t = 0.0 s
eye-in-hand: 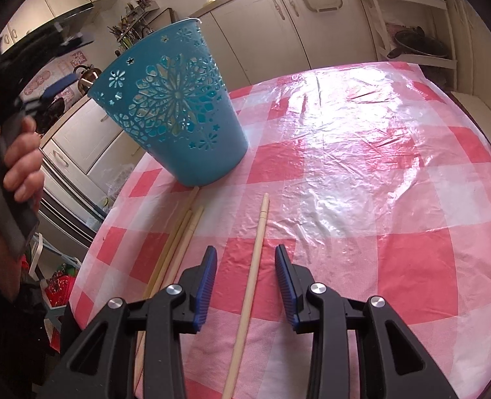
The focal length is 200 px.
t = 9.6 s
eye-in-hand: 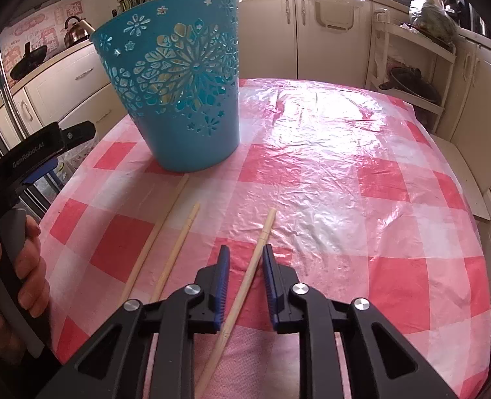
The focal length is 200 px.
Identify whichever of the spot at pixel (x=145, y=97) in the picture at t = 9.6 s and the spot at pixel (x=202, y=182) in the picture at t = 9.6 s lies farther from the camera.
The spot at pixel (x=202, y=182) in the picture at t = 9.6 s is deeper.
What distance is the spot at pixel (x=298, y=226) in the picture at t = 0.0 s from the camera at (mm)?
Close to 138 millimetres.
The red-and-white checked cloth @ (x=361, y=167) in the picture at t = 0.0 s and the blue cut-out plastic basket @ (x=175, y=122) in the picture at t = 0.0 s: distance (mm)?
Around 161 millimetres, point to point.
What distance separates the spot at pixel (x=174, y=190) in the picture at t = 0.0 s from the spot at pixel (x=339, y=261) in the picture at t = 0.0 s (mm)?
I get 206 millimetres.
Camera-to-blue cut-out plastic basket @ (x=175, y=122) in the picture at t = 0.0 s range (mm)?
Looks like 158 millimetres.
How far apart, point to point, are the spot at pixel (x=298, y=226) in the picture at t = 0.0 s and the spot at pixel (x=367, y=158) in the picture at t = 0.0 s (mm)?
I get 87 millimetres.
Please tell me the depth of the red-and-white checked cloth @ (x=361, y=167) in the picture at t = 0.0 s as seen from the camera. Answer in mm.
Maybe 144 millimetres.
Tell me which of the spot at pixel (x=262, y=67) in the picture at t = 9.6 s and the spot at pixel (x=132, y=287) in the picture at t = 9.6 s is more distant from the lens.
The spot at pixel (x=262, y=67) in the picture at t = 9.6 s is farther.
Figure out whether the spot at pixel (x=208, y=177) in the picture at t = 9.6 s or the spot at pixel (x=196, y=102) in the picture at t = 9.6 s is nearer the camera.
The spot at pixel (x=196, y=102) in the picture at t = 9.6 s is nearer.
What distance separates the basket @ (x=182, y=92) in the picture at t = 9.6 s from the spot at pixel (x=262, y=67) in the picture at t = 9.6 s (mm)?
1032 millimetres or so.
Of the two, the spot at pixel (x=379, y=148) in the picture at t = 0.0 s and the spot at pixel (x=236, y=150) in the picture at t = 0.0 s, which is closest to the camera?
Closer: the spot at pixel (x=379, y=148) in the picture at t = 0.0 s
